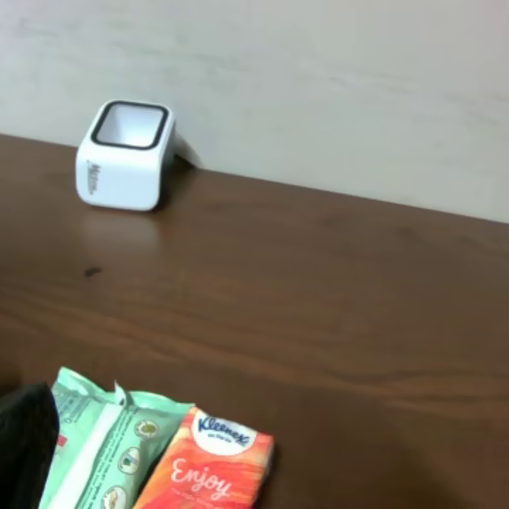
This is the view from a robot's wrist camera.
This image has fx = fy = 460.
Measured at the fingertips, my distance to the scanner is 43 centimetres.
